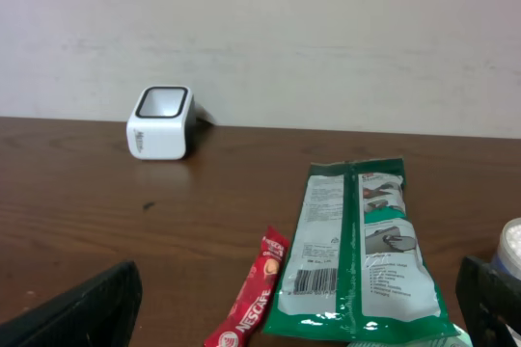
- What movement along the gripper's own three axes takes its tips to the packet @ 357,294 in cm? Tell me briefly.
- 5.1 cm right, 12.2 cm down and 11.5 cm forward, gripper frame.
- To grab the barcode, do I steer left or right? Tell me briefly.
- Going by the photo, right.
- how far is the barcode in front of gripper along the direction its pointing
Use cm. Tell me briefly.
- About 13.5 cm along the axis.
